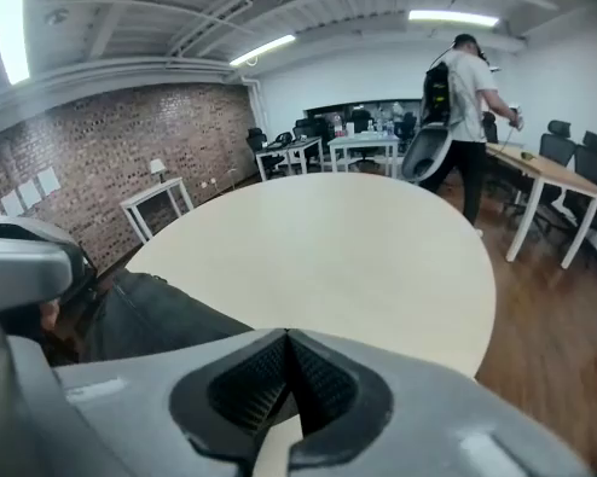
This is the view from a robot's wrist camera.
Work out how far point (425,205) is from the camera's viewpoint. Give it in metres.

0.46 metres

Is point (122,262) more in the foreground than point (445,256)?

Nope

Tell me the depth offset from point (444,286) to point (197,162). Give it in metres.

2.70 metres

From the camera, how far is point (404,85)? Give it in metres.

2.62 metres

Quick one: depth of point (134,242)? Give it in metres.

2.13 metres

